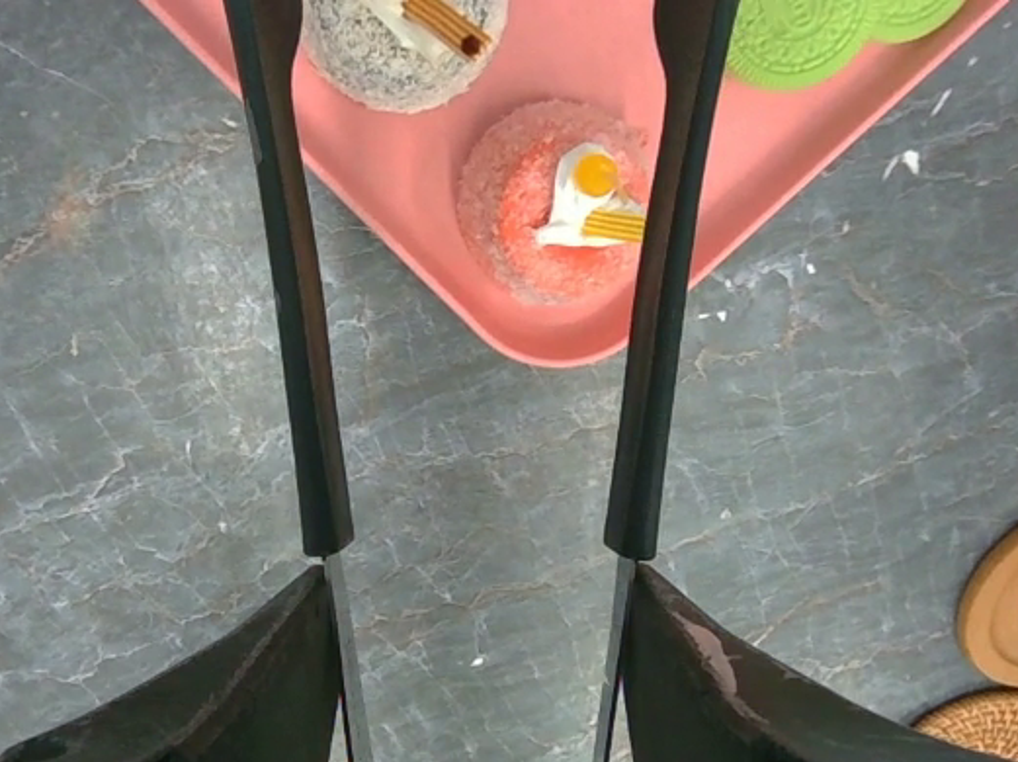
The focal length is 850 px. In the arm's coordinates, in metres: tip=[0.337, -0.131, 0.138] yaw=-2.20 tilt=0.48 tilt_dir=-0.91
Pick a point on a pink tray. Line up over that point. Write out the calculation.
Pink tray: pixel (577, 57)
Spot straight below the gripper: (424, 364)
Offset right in the image ≈ 0.044 m
Offset up in the image ≈ 0.086 m
Image right, in the arm's axes = (cos(yaw), sin(yaw)) = (cos(-2.20), sin(-2.20)) = (-0.589, -0.808)
Image up, in the arm's axes = (-sin(yaw), cos(yaw)) = (0.808, -0.589)
Move = offset right * image right + offset up * image up = 0.044 * (-0.589, -0.808) + 0.086 * (0.808, -0.589) = (0.044, -0.086) m
New position = tip + move = (0.337, -0.131) + (0.044, -0.086) = (0.381, -0.217) m
Distance to move = sqrt(0.044^2 + (-0.086)^2) = 0.097 m
Already lined up (within 0.02 m)? 0.097 >= 0.02, so no
